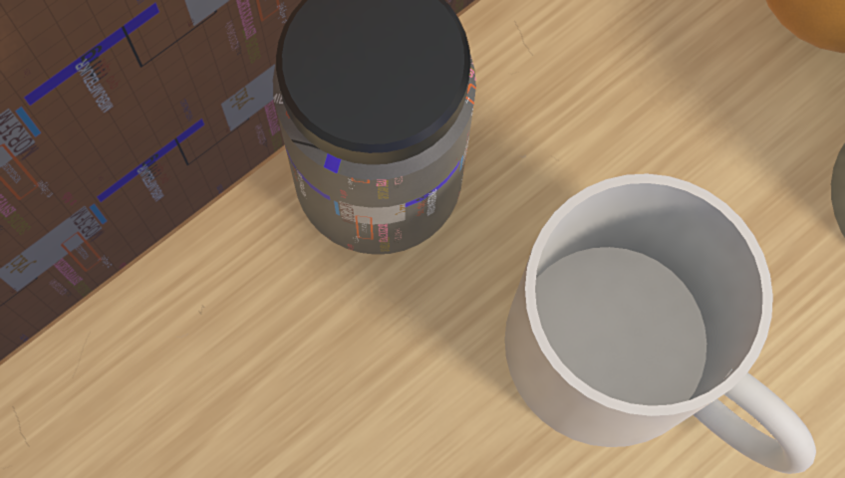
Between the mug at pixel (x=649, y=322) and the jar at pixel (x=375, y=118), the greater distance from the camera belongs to the mug.
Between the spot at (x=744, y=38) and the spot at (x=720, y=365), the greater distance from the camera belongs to the spot at (x=744, y=38).
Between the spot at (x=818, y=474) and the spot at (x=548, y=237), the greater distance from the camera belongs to the spot at (x=818, y=474).
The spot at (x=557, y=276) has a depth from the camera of 50.5 centimetres.
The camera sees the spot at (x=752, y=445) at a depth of 46.4 centimetres.
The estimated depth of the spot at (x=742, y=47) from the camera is 53.3 centimetres.
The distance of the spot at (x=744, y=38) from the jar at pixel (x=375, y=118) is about 19.8 centimetres.
